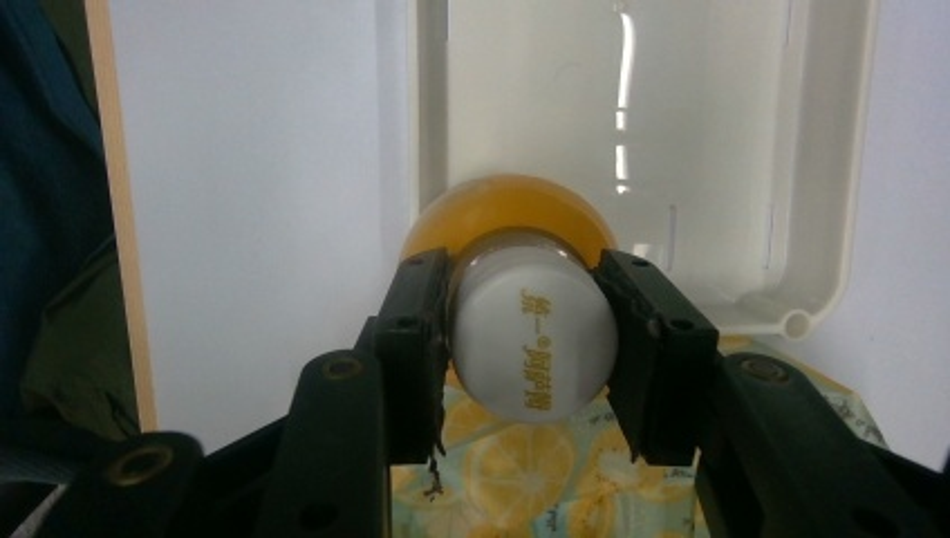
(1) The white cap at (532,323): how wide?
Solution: about 3.0 cm
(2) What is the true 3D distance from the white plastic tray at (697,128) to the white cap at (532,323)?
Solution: about 20.7 cm
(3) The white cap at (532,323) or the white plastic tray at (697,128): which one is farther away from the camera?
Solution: the white plastic tray
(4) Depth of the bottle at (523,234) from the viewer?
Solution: about 11.6 cm
